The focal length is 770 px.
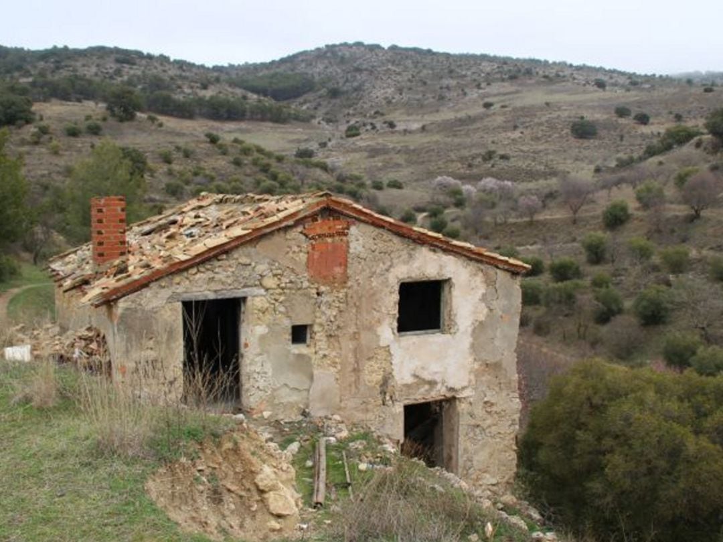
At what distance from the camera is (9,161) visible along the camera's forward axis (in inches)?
882

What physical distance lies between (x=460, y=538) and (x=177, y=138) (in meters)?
43.9

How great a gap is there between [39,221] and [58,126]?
17783 millimetres

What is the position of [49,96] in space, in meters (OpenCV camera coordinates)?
(-22.36, -12.56, 55.34)

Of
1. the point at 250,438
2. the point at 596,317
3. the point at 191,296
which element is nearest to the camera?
the point at 250,438

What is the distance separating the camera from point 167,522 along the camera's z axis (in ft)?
16.9

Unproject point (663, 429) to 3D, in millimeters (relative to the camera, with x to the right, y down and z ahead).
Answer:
(4136, 2176, 10555)

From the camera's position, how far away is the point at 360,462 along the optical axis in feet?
28.3

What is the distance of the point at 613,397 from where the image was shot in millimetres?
11883

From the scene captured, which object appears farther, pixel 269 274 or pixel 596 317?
pixel 596 317

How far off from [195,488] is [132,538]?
1018 mm

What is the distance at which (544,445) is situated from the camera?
12297 mm

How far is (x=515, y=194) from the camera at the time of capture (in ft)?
140

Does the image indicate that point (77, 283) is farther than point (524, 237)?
No

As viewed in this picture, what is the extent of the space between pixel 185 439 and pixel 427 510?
2.06m

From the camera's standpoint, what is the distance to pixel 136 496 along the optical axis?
5.41m

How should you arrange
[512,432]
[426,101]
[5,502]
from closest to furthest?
[5,502] < [512,432] < [426,101]

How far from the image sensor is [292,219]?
9727 millimetres

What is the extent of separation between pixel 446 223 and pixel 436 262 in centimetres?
2750

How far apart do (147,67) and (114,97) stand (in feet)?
107

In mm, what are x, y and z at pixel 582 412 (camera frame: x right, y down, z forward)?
(3409, 2188, 11922)

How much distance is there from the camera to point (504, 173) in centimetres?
5009
